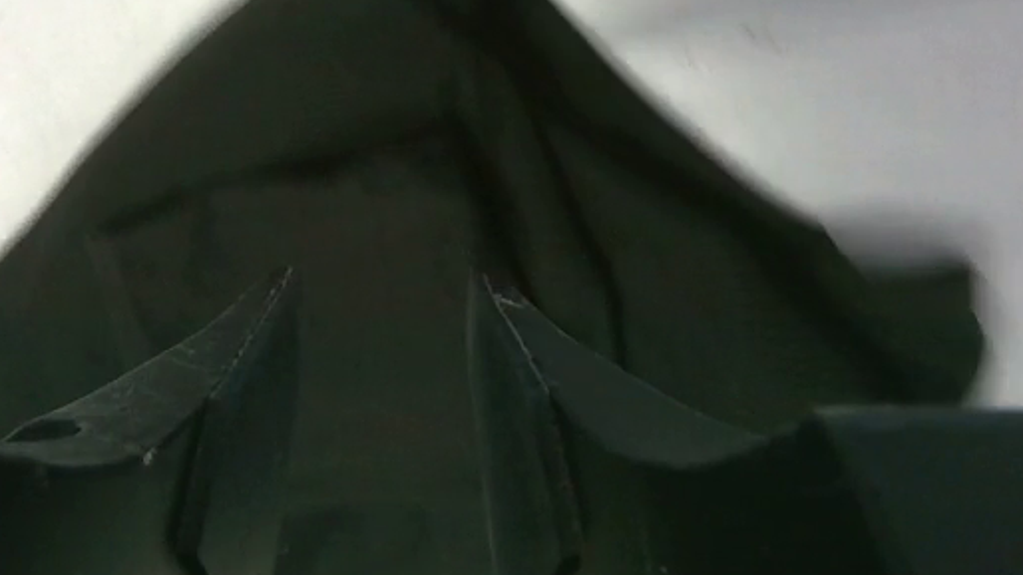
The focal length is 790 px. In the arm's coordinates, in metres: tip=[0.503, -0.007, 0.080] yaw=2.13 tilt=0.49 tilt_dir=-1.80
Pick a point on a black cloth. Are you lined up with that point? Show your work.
Black cloth: at (397, 122)
Going straight down, the gripper lands at: (479, 139)
Gap right in the picture ≈ -0.023 m
Gap up in the picture ≈ 0.001 m
Picture right, in the arm's axes = (cos(yaw), sin(yaw)) = (cos(2.13), sin(2.13)) = (-0.531, 0.848)
Picture up, in the arm's axes = (-sin(yaw), cos(yaw)) = (-0.848, -0.531)
Move = gap right × picture right + gap up × picture up = -0.023 × (-0.531, 0.848) + 0.001 × (-0.848, -0.531) = (0.011, -0.020) m
Goal = tip + move = (0.503, -0.007) + (0.011, -0.020) = (0.514, -0.027) m
Length of the move = √(0.011² + (-0.020)²) = 0.023 m
Lined up (within 0.02 m)? 0.023 ≥ 0.02, so no
